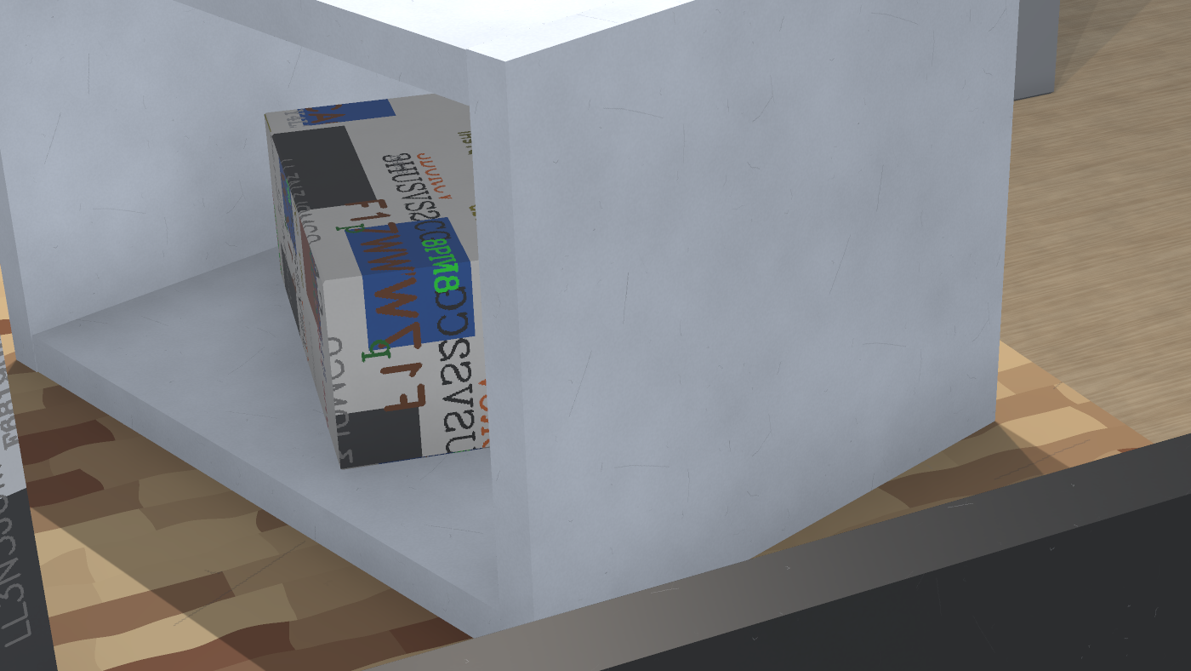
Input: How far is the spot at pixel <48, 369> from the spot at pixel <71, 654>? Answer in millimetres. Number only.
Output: 178
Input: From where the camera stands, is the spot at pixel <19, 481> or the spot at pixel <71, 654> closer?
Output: spot at pixel <19, 481>
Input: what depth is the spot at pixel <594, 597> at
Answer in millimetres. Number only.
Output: 589
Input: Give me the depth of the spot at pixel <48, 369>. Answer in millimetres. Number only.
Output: 754
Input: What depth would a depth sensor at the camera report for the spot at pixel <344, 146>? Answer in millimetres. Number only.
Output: 732
